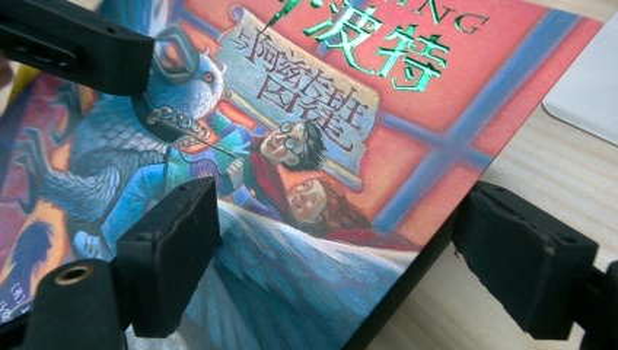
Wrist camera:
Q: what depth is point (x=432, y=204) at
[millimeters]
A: Its depth is about 77 mm.
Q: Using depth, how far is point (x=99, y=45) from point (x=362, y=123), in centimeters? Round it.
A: Approximately 8 cm.
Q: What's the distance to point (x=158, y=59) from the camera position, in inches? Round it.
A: Around 5 in.
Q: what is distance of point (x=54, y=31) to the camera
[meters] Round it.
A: I'd say 0.09 m.
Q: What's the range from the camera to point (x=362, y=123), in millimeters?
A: The camera is 90 mm from point (x=362, y=123).
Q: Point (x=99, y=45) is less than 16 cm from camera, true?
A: yes
